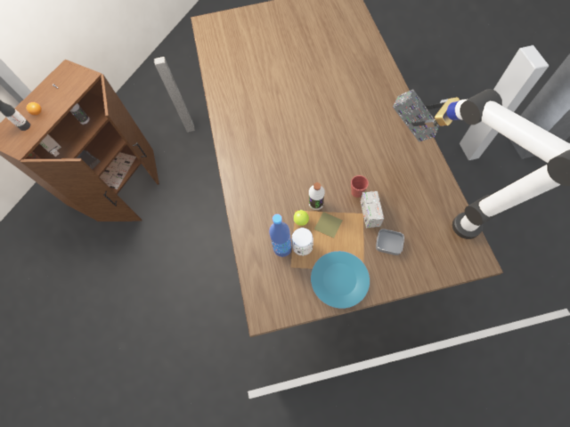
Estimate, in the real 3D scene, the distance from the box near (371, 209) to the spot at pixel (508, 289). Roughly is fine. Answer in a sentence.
It's about 4 feet.

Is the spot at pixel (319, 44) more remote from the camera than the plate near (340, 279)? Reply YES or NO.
YES

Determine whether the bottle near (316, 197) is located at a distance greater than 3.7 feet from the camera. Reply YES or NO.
YES

